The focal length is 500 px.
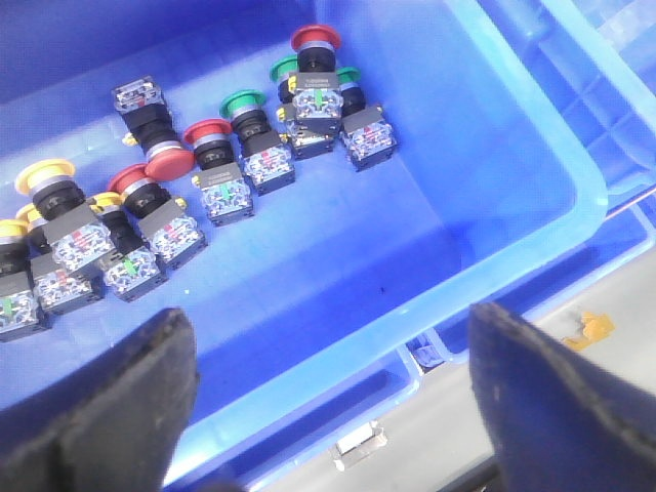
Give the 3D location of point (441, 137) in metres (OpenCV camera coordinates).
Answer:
(0.076, -0.058, 0.343)

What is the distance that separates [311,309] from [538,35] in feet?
0.771

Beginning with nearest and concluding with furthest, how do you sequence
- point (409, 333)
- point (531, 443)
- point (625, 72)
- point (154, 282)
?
point (531, 443)
point (409, 333)
point (625, 72)
point (154, 282)

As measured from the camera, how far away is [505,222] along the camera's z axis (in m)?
0.316

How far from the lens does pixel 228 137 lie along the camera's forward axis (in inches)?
15.98

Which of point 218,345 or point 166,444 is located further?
point 218,345

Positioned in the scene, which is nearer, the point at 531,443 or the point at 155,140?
the point at 531,443

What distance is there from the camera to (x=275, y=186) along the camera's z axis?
1.291 ft

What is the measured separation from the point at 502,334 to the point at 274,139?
1.037 ft

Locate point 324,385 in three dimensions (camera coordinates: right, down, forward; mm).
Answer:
(-2, 67, 208)

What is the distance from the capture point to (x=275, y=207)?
0.399 metres

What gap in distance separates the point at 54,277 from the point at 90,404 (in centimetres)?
32.0

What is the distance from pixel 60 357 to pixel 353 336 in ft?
0.805

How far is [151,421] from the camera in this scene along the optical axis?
0.083 m

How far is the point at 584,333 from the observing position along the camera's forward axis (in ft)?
3.893

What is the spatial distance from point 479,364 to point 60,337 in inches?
13.46

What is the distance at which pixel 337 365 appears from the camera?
21.1cm

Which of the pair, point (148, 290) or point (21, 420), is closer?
point (21, 420)

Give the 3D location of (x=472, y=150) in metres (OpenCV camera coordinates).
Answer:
(0.090, -0.046, 0.316)

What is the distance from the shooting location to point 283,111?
0.396 m

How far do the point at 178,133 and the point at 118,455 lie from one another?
0.368 meters

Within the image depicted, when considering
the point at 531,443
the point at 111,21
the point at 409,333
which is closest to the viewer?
the point at 531,443

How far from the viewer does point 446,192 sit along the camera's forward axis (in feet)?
1.219
